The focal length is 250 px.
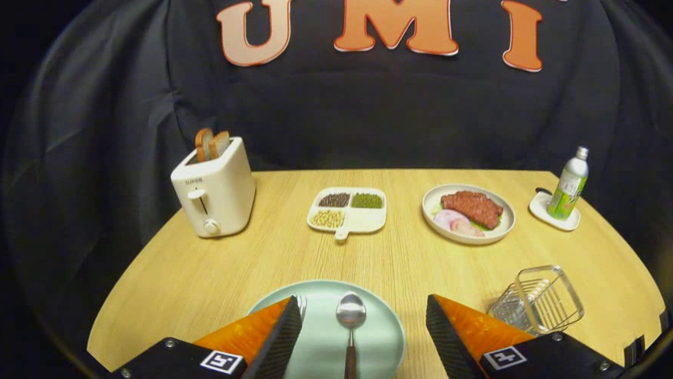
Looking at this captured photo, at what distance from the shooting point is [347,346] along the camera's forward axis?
24.5cm

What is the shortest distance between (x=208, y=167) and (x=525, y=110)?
896 millimetres

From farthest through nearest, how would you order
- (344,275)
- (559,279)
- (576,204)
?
1. (576,204)
2. (344,275)
3. (559,279)

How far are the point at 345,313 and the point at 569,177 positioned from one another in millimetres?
510

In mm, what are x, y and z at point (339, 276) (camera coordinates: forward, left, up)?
(362, -2, -152)

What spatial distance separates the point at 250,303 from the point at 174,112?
0.88 meters

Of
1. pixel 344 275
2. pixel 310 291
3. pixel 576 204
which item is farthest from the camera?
pixel 576 204

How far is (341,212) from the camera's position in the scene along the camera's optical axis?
1.621 feet

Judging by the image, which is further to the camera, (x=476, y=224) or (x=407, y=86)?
(x=407, y=86)

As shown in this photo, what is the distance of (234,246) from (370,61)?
639mm

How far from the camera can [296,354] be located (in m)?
0.24

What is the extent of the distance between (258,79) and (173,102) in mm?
403

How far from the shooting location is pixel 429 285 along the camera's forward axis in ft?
1.07

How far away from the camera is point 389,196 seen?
0.57 meters

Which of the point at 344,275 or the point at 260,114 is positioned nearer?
the point at 344,275

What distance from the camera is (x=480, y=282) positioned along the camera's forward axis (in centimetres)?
31.1

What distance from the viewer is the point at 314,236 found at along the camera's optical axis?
0.46 m

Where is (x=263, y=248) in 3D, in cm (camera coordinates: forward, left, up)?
(43.5, 13.8, -12.3)

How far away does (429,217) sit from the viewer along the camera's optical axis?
43.5cm

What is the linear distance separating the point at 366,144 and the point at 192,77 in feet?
2.32

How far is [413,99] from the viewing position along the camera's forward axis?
26.24 inches

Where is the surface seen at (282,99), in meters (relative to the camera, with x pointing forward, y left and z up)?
(0.728, 0.176, 0.323)

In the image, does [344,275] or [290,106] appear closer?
[344,275]
